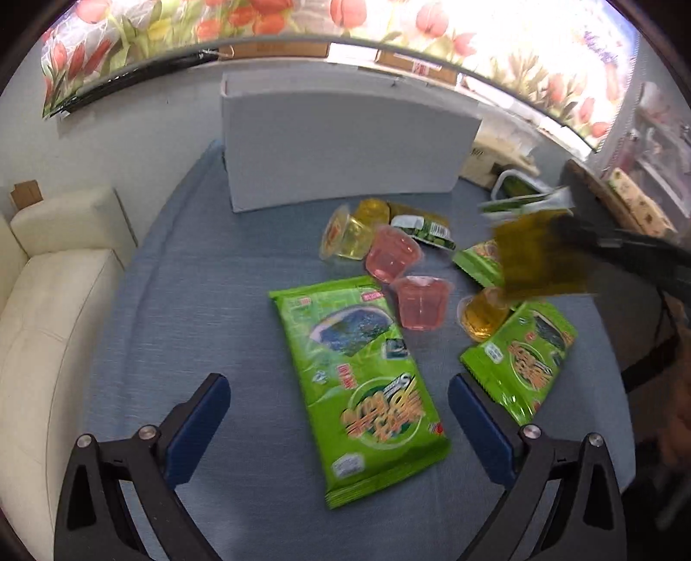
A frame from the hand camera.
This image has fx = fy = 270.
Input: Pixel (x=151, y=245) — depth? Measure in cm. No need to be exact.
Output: I'd estimate 20 centimeters.
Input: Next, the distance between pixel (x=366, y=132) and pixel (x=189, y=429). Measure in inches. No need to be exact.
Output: I get 10 inches.
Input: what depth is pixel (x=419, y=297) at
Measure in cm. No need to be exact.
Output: Roughly 18 centimeters.
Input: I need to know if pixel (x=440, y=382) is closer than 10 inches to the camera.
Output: yep
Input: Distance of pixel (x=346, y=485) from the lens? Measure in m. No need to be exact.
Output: Maybe 0.11 meters.
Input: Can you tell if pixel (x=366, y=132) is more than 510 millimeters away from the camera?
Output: nope
